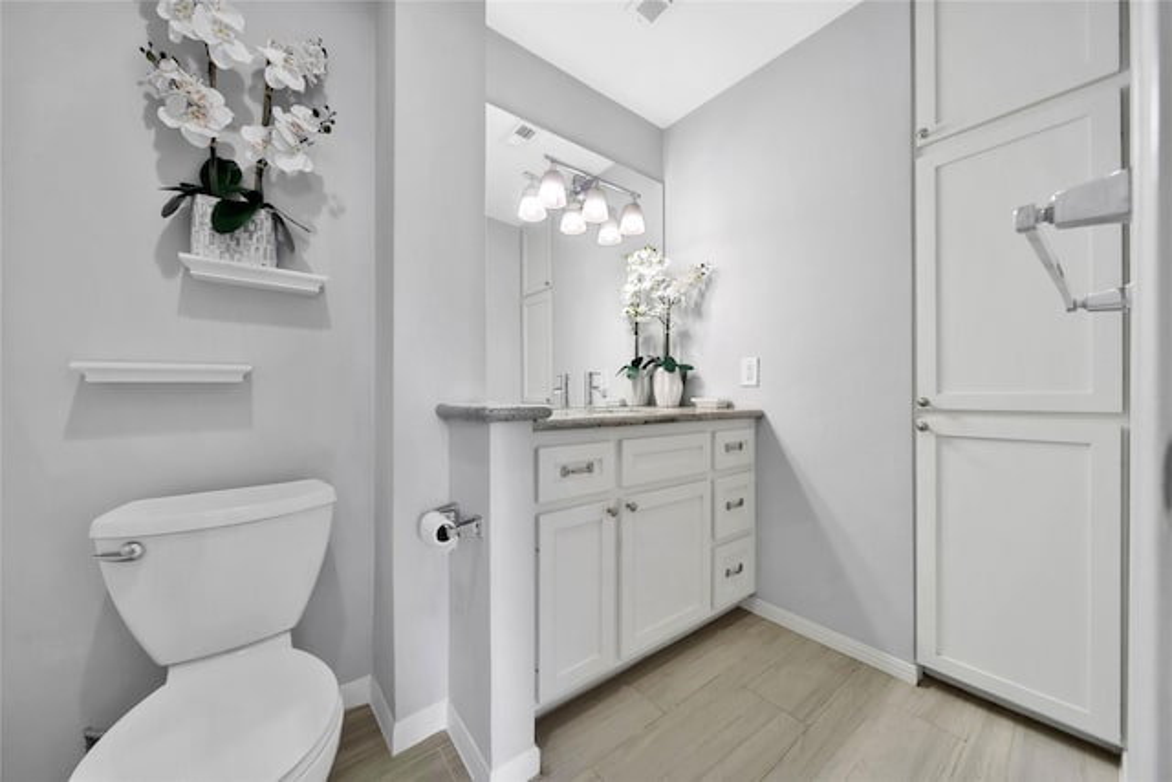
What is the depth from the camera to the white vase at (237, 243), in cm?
119.7
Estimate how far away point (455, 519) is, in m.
1.198
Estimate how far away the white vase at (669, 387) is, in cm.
219.1
